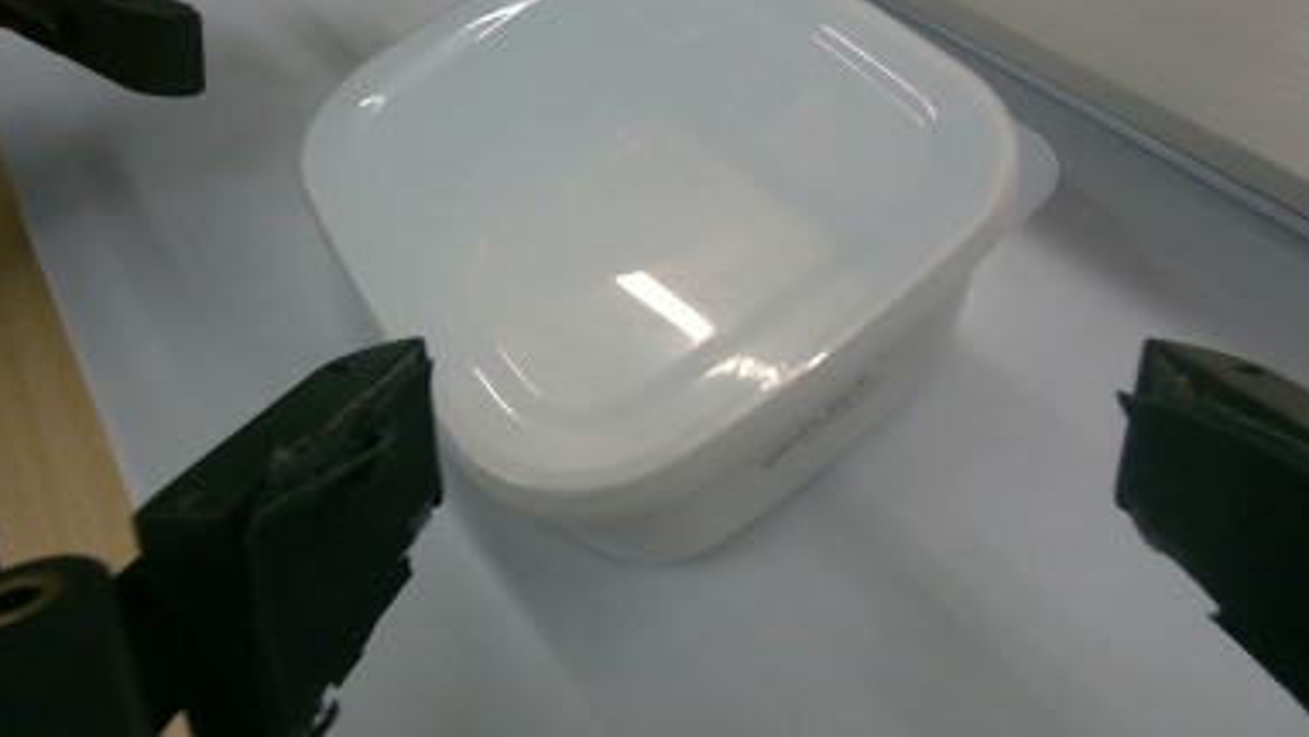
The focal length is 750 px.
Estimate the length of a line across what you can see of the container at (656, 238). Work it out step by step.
Actual span ≈ 13.1 cm
Edge pixels: (454, 7), (871, 424)
Span in pixels = √((871 − 454)² + (424 − 7)²) = 590 px
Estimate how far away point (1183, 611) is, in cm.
14.6
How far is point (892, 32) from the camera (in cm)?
13.6
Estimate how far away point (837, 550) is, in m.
0.163
